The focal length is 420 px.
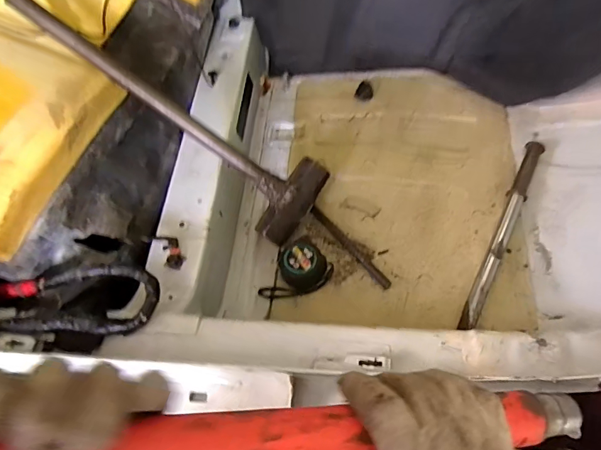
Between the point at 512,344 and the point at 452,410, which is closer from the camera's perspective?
the point at 452,410

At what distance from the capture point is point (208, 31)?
73.4cm

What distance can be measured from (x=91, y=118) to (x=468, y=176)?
528mm

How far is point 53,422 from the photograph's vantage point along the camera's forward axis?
18.5 centimetres

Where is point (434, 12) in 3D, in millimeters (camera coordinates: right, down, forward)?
(222, -349, 697)

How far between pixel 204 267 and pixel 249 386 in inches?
7.10

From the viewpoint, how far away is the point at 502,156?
0.638 meters

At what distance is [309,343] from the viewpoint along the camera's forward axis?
0.458 metres

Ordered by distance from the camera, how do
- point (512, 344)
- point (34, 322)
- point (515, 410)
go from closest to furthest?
point (515, 410) < point (512, 344) < point (34, 322)

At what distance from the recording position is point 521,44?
641 millimetres

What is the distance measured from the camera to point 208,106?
69.6 cm

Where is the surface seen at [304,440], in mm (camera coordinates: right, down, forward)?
(2, 122, 231)

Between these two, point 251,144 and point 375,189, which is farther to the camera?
point 251,144

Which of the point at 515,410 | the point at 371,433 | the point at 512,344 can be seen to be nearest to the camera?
the point at 371,433

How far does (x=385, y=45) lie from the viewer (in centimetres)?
75.2

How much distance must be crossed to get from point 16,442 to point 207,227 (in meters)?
0.415

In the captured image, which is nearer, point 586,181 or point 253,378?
point 253,378

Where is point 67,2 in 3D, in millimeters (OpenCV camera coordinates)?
(-315, -301, 617)

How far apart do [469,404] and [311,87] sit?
662mm

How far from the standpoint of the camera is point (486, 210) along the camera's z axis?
0.601m

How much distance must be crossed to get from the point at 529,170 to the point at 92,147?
60.1 centimetres

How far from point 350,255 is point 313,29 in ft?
1.362

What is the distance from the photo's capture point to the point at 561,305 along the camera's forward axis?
0.523m
